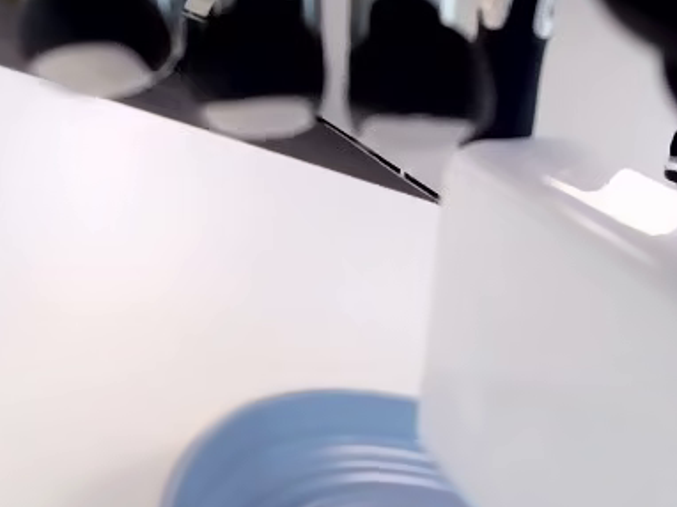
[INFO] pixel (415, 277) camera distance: 44 cm
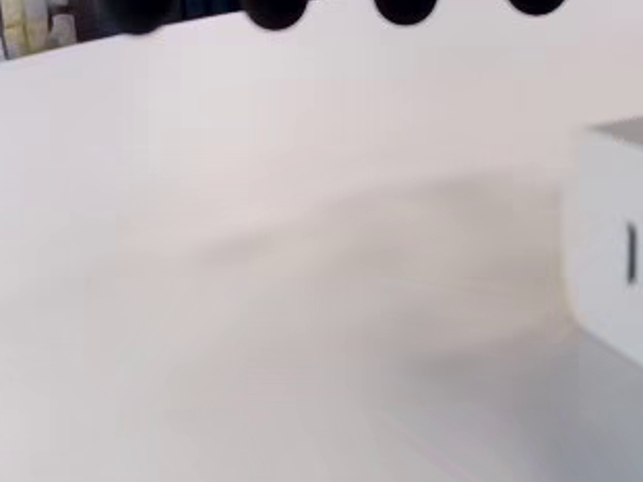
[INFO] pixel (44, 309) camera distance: 15 cm
